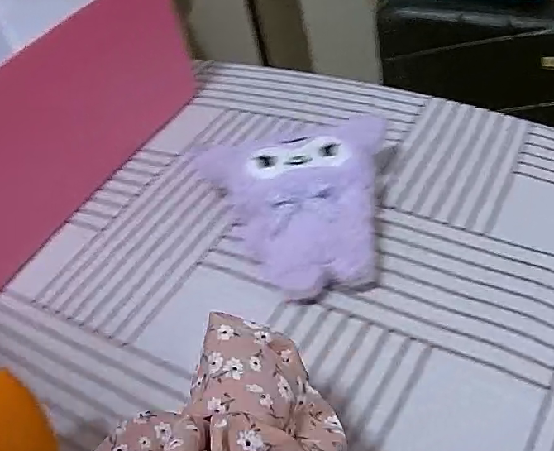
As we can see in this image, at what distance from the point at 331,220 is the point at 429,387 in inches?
3.34

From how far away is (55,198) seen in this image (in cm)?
34.8

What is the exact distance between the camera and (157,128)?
0.417 m

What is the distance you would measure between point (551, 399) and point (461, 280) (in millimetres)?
73

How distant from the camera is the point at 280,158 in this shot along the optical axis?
0.305m

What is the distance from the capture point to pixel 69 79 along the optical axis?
339mm

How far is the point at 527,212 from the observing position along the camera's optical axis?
308mm

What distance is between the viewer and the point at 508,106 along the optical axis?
0.869m

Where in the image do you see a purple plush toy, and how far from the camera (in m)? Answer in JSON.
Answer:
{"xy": [306, 213], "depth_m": 0.279}

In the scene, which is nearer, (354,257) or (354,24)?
(354,257)

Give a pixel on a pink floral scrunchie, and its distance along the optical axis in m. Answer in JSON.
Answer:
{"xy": [245, 428], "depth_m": 0.139}

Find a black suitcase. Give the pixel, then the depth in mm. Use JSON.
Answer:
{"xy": [492, 46], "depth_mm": 819}

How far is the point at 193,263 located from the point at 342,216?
0.275 ft

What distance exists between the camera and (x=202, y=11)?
4.563 ft

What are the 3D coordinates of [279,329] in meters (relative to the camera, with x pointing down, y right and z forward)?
(0.046, 0.001, 0.272)

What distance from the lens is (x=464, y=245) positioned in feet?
0.968

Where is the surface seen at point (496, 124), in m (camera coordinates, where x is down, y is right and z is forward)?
(-0.068, 0.139, 0.371)

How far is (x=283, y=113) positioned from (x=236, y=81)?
6.6 centimetres

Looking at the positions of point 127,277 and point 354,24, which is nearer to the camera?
point 127,277

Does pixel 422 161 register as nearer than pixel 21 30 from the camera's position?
Yes
